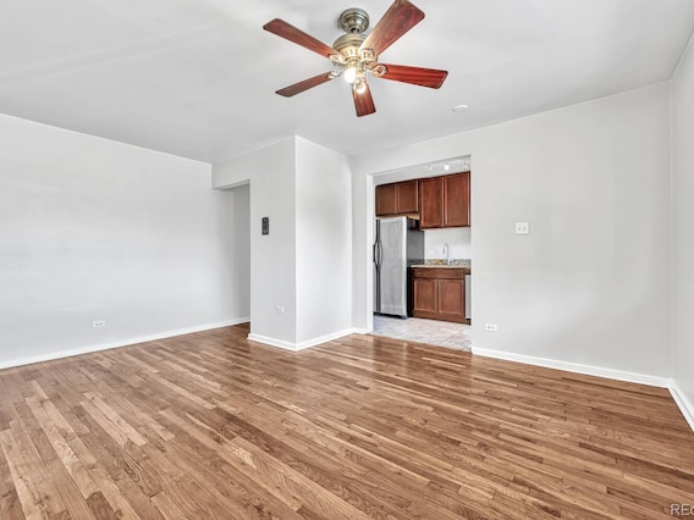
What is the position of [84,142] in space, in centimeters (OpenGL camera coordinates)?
(-310, 140, -393)

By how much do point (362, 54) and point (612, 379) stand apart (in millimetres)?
3317

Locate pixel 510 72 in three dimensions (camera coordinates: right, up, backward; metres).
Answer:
(1.27, 1.45, -2.44)

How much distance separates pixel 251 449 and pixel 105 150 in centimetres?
408

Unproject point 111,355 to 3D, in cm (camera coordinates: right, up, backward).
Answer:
(-270, -111, -380)

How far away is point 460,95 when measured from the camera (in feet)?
9.15

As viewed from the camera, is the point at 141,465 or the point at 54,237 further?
the point at 54,237

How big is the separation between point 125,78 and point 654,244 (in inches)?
178

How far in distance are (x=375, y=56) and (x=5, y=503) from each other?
9.54ft

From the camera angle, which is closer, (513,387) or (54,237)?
(513,387)

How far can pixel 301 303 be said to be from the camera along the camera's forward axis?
3937 mm

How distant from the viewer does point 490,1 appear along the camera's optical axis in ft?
5.72

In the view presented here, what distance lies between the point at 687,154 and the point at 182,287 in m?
5.61

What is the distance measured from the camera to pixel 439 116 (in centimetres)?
322

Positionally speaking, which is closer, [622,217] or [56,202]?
[622,217]

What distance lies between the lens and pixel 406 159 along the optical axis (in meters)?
4.12

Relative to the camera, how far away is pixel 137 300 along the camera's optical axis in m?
4.37

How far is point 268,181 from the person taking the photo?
4.22 meters

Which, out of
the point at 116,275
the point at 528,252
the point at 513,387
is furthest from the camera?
the point at 116,275

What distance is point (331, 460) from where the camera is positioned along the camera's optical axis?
69.6 inches

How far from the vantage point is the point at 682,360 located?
7.48 feet

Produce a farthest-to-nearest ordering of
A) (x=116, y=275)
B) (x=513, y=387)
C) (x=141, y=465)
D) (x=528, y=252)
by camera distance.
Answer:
1. (x=116, y=275)
2. (x=528, y=252)
3. (x=513, y=387)
4. (x=141, y=465)

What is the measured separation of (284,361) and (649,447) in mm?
2940
